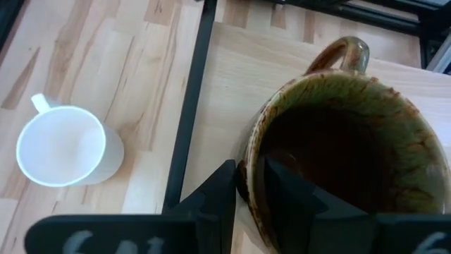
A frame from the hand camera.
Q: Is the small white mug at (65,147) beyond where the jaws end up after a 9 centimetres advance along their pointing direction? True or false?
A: True.
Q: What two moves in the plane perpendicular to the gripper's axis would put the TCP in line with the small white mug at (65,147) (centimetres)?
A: Shift 22.7 centimetres left and 7.1 centimetres down.
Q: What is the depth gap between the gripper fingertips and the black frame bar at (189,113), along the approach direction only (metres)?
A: Estimated 0.084 metres.
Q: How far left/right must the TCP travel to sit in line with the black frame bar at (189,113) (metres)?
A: 0.042 metres left, more or less.
